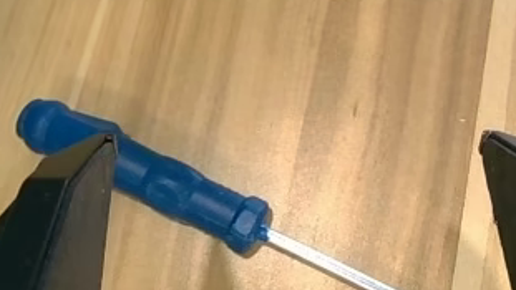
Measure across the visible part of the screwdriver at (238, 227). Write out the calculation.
Actual size ≈ 1.7 cm
Opposite edges: (229, 247), (253, 198)
Size in pixels = √((253 - 229)² + (247 - 198)²) = 55 px
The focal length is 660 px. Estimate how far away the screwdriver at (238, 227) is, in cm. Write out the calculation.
Depth = focal length × actual size / size in pixels = 660 × 1.7 / 55 = 20.4 cm
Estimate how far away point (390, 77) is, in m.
0.230
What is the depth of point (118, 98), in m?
0.230
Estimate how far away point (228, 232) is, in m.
0.207
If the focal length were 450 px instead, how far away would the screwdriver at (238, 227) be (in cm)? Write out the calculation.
Depth = focal length × actual size / size in pixels = 450 × 1.7 / 55 = 13.9 cm
